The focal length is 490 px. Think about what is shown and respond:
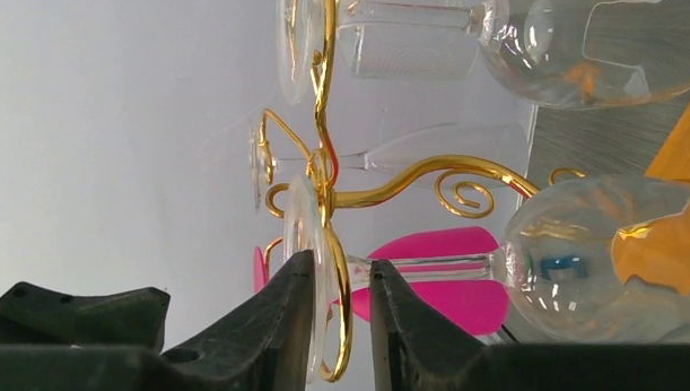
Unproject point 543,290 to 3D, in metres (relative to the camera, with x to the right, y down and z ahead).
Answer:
(0.072, 0.035, 0.175)

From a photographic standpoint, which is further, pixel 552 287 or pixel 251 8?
pixel 251 8

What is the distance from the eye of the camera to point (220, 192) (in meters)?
0.617

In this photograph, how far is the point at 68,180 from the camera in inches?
22.38

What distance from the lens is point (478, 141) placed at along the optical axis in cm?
65.7

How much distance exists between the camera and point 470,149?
0.666 meters

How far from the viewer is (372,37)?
0.592 meters

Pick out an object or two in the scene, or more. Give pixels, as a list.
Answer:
- clear hanging wine glass [637, 259]

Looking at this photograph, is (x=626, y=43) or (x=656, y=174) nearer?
(x=626, y=43)

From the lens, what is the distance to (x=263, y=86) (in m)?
0.585

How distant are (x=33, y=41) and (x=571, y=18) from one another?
53.6 centimetres

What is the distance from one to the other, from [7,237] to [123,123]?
7.70 inches

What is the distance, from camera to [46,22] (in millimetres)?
510

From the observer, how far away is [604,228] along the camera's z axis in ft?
0.557

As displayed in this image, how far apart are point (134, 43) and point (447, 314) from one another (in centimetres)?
44.0

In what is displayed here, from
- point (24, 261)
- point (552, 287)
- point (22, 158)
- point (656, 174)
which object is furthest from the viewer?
point (24, 261)

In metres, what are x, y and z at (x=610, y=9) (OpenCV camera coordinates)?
(0.100, -0.070, 0.182)

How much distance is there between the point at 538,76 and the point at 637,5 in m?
0.043
